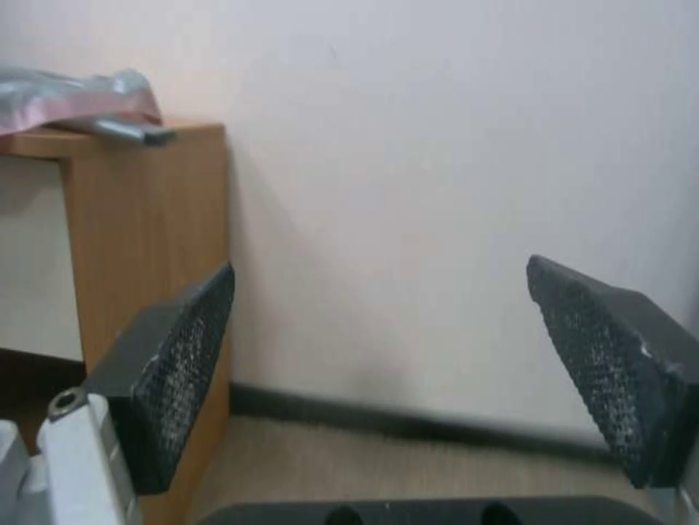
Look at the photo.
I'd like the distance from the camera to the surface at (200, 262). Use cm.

55.5 cm

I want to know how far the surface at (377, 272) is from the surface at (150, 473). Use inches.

23.0 in

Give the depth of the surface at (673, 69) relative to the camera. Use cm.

55.2 cm

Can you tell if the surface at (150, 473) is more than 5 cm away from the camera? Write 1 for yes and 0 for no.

1

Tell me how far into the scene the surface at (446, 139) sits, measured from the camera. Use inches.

23.4 in

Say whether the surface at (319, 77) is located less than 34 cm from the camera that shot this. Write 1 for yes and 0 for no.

0

